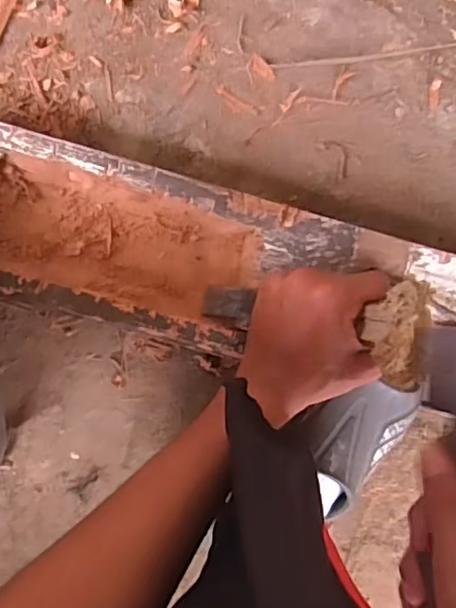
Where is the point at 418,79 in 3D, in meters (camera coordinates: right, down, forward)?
(0.176, -0.209, 0.567)

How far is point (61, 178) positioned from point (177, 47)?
0.16 metres

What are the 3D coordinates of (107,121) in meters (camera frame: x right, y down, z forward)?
(-0.109, -0.162, 0.529)

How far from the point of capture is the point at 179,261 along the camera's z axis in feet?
1.71

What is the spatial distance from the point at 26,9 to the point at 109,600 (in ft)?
1.54

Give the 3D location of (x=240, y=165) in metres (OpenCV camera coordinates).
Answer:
(0.011, -0.128, 0.556)

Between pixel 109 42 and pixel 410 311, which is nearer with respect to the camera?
pixel 410 311

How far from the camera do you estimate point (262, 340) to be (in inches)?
16.82

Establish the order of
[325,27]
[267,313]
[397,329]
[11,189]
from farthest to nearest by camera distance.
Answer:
[325,27], [11,189], [267,313], [397,329]

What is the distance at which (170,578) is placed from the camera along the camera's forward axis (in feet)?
1.09

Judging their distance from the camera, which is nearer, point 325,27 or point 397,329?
point 397,329

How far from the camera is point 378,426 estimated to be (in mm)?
483

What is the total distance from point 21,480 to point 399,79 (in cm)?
51.3

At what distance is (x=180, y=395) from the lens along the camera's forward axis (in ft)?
1.86

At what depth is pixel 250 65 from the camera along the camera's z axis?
1.761ft

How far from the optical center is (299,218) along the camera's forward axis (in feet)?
1.67

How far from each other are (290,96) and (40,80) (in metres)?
0.22

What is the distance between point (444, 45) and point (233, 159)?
22.8 cm

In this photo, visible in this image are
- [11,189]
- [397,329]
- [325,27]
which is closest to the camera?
[397,329]

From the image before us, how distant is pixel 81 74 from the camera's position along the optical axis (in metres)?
0.52

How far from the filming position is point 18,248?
0.49 metres

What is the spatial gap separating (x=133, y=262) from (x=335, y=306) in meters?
0.20

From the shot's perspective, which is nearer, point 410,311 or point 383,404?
point 410,311
